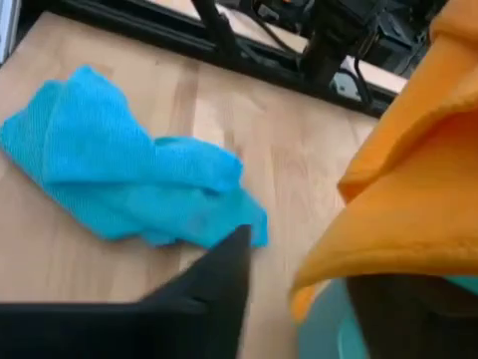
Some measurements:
What's the approach-axis offset to the towel at (x=139, y=185) from the fingertips?
=> 0.120m
With respect to the gripper, is the towel at (x=139, y=185) located on the left or on the right?
=> left
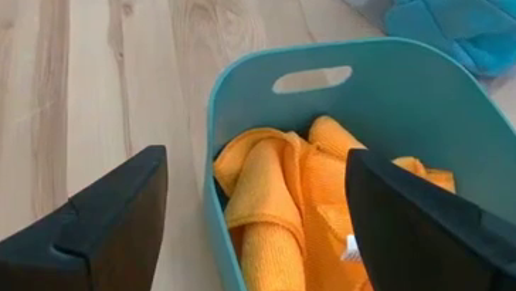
What's the approach-axis offset to the towel at (x=475, y=9) from the fingertips?
=> 0.319m
With respect to the gripper, is the teal basket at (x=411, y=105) located on the left or on the right?
=> right
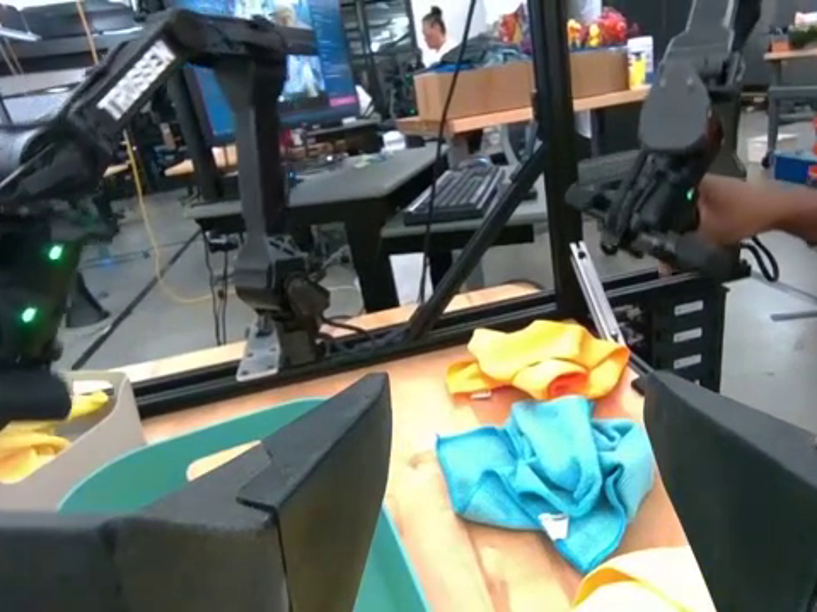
What's the approach-axis offset to the blue towel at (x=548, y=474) from the fingertips?
=> 0.262m
With respect to the gripper, is the teal basket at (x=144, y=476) located on the left or on the right?
=> left
